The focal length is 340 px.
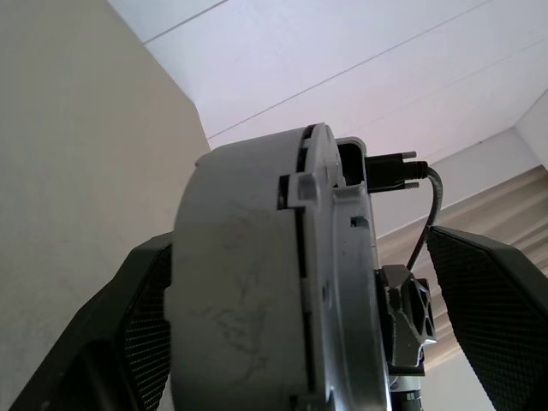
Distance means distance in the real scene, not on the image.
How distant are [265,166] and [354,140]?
124 mm

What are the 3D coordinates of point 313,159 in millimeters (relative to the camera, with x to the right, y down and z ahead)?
(8, -10, 70)

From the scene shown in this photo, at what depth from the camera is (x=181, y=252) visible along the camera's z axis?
0.07 meters

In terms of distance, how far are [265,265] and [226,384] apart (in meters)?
0.02

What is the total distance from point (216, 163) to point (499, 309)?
0.07 m

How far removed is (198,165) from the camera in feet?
0.26

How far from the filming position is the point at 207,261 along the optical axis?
0.07 m

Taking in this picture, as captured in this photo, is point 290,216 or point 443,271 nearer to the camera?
point 290,216

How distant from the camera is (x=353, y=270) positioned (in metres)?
0.08

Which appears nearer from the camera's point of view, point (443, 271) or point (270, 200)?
point (270, 200)

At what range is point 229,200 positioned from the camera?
0.07 metres

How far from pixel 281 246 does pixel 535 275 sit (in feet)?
0.17

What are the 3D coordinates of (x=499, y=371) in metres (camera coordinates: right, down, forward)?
(0.046, 0.033, 0.069)

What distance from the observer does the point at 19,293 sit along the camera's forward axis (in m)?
0.19

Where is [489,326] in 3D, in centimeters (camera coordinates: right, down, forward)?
(4.5, 2.5, 7.2)

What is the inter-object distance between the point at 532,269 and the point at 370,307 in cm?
3.3

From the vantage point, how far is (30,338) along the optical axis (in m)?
0.18

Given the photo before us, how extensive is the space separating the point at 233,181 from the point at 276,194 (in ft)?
0.04

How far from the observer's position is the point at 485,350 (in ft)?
0.24

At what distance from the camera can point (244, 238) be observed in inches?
2.52
